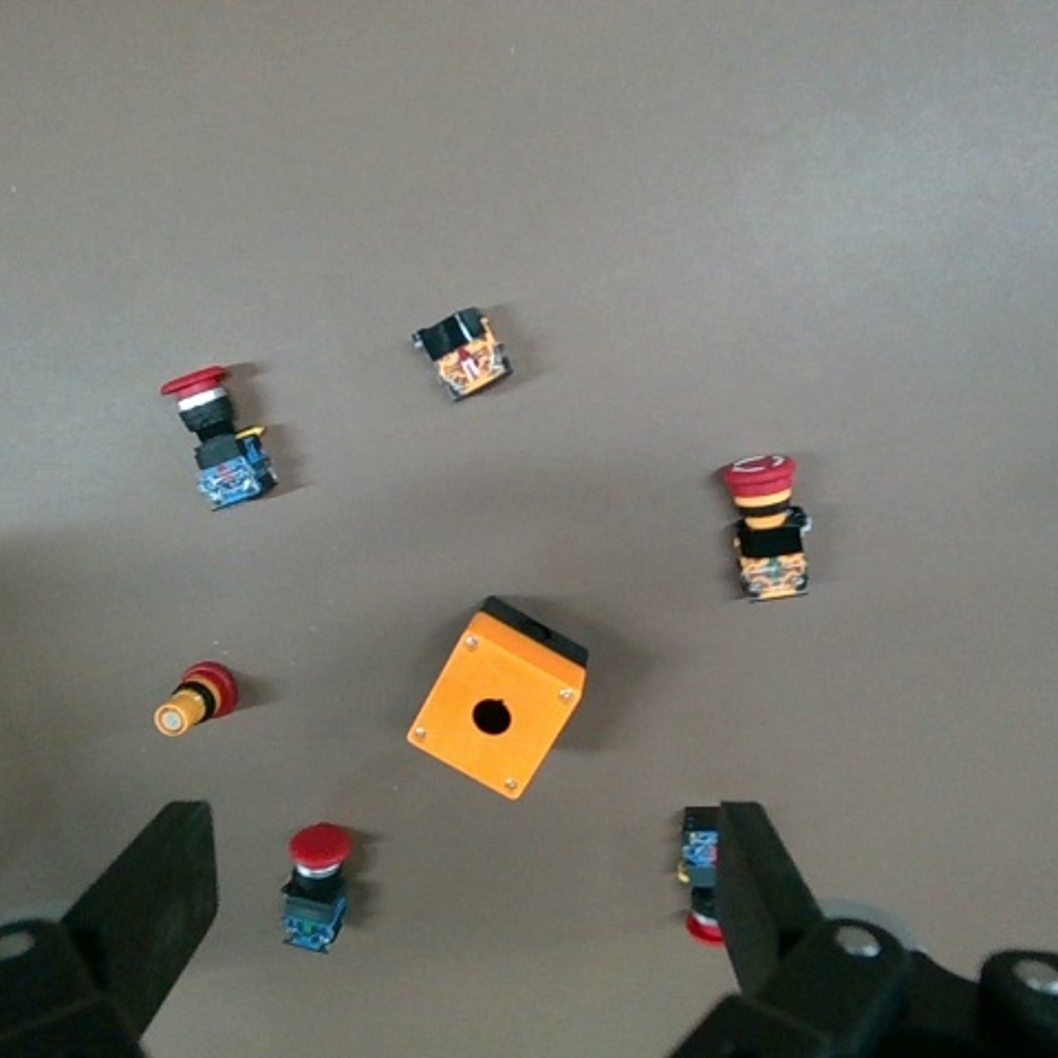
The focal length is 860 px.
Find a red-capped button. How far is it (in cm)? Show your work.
Location: (318, 847)
Edge pixels: (289, 846), (349, 846)
Size in pixels = 349 - 289 = 60 px
Actual size ≈ 3.8 cm
Distance from the camera = focal length * actual size / size in pixels = 860 * 3.8 / 60 = 54.5 cm
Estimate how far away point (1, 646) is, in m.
0.57
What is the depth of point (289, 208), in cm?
47.7
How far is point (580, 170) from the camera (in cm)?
45.0
